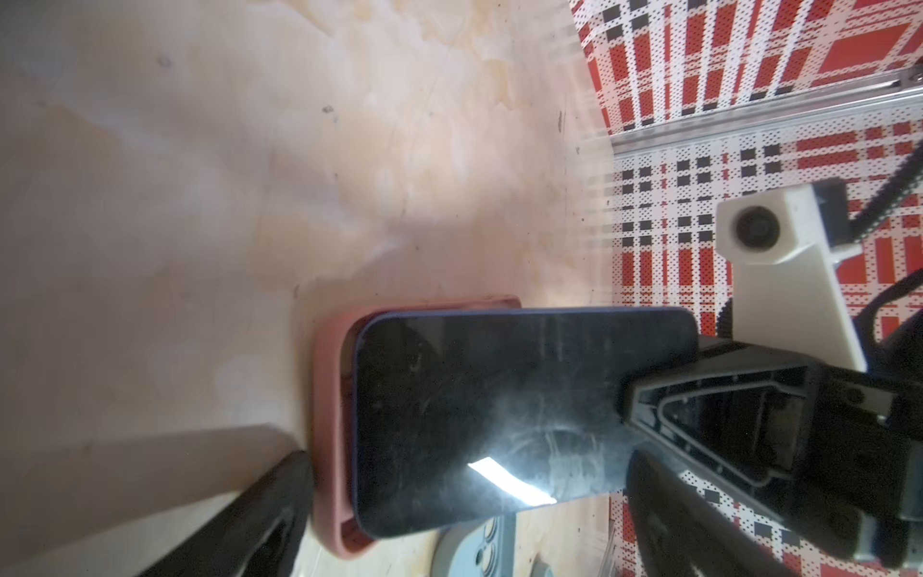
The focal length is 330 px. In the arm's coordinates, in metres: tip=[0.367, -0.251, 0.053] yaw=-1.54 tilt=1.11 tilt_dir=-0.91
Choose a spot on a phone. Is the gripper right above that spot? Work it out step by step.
Phone: at (492, 431)
Where the gripper would land: (408, 457)
Gap right in the picture ≈ 0.023 m
Gap up in the picture ≈ 0.004 m
Picture right, in the arm's axes = (cos(yaw), sin(yaw)) = (cos(-1.54), sin(-1.54)) = (0.031, -1.000)
Picture up, in the arm's axes = (-sin(yaw), cos(yaw)) = (1.000, 0.031)
Move = gap right × picture right + gap up × picture up = 0.023 × (0.031, -1.000) + 0.004 × (1.000, 0.031) = (0.005, -0.023) m
Goal = tip + move = (0.367, -0.251) + (0.005, -0.023) = (0.372, -0.274) m
Length of the move = √(0.005² + (-0.023)²) = 0.024 m
Lined up (within 0.02 m)? 0.024 ≥ 0.02, so no
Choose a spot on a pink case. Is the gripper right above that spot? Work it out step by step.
Pink case: at (338, 532)
Where the gripper would land: (408, 457)
Gap right in the picture ≈ -0.015 m
Gap up in the picture ≈ -0.019 m
Picture right, in the arm's axes = (cos(yaw), sin(yaw)) = (cos(-1.54), sin(-1.54)) = (0.031, -1.000)
Picture up, in the arm's axes = (-sin(yaw), cos(yaw)) = (1.000, 0.031)
Move = gap right × picture right + gap up × picture up = -0.015 × (0.031, -1.000) + (-0.019) × (1.000, 0.031) = (-0.019, 0.014) m
Goal = tip + move = (0.367, -0.251) + (-0.019, 0.014) = (0.348, -0.237) m
Length of the move = √((-0.019)² + 0.014²) = 0.024 m
Lined up (within 0.02 m)? 0.024 ≥ 0.02, so no
